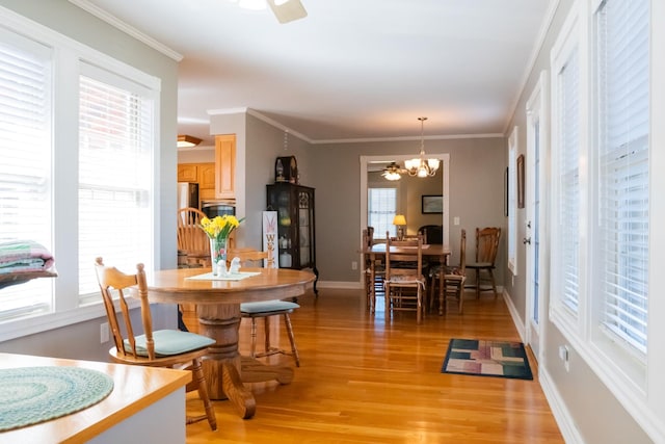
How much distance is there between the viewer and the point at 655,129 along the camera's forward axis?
132cm

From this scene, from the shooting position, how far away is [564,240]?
2.75m

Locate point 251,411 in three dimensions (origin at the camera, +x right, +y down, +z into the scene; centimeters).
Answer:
(-44, 103, 270)

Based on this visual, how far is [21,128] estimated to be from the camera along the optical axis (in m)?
2.64

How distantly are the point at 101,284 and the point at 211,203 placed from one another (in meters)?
4.22

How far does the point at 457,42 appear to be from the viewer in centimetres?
362

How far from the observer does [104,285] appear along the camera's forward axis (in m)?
2.42

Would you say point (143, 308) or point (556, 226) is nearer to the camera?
point (143, 308)

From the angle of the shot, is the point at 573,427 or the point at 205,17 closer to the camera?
the point at 573,427

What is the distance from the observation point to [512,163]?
19.9ft

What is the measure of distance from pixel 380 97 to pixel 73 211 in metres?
3.28

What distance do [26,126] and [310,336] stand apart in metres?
2.89

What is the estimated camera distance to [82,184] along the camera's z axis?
3078mm

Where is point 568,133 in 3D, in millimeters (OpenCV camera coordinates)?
(1277, -477, 2682)

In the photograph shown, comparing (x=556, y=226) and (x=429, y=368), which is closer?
(x=556, y=226)

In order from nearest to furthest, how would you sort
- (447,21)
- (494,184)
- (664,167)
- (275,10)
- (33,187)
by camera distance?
(664,167)
(275,10)
(33,187)
(447,21)
(494,184)

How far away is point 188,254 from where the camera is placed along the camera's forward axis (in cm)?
530

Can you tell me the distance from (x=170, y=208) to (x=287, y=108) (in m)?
2.38

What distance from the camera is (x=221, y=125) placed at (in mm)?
5883

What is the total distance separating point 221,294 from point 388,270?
122 inches

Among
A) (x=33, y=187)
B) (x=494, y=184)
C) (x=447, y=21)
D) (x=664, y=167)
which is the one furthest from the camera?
(x=494, y=184)

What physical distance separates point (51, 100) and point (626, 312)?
2992 mm

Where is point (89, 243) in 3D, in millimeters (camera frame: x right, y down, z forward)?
(-1538, 138, 3148)
